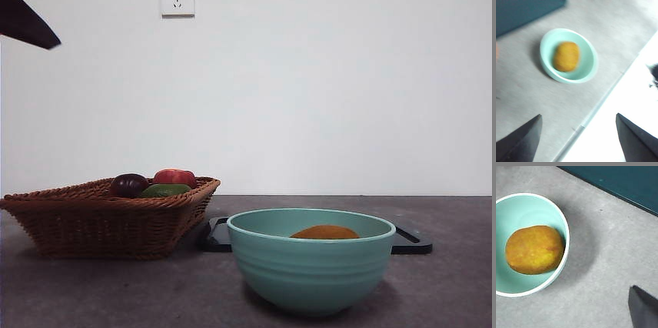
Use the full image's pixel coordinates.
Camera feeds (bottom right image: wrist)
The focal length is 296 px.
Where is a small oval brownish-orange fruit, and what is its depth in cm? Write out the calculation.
Location: (534, 249)
Opposite edges: (535, 225), (535, 274)
Size in pixels = 274 - 225 = 49 px
Actual size ≈ 5.6 cm
Distance = focal length × actual size / size in pixels = 296 × 5.6 / 49 = 33.8 cm
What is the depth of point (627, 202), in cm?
37.0
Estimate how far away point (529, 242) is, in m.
0.335
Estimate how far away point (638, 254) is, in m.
0.345
